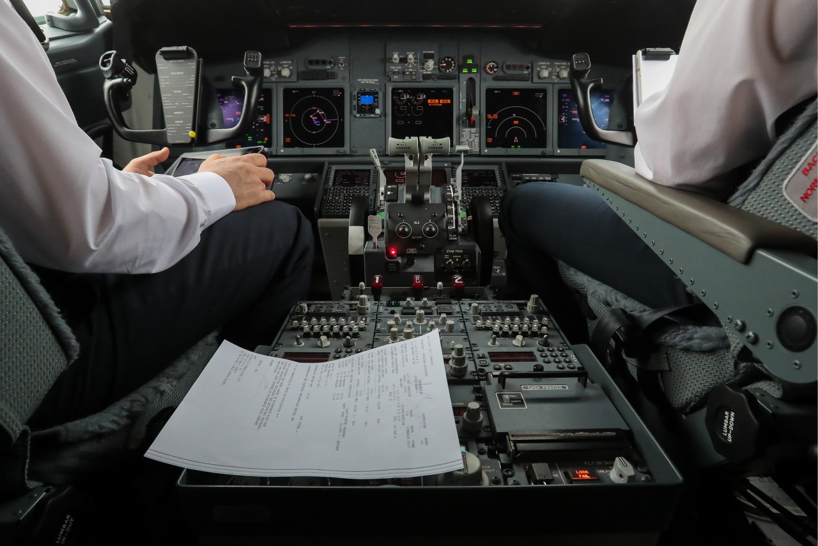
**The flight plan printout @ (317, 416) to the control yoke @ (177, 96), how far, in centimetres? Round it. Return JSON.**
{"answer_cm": 104}

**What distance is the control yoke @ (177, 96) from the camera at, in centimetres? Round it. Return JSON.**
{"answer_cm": 130}

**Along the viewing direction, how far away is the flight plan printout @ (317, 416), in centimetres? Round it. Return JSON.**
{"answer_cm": 53}

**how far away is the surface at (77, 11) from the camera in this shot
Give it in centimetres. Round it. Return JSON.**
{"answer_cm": 148}

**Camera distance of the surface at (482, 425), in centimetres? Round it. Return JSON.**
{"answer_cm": 55}

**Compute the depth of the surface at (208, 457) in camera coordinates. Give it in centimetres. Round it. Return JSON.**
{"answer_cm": 49}

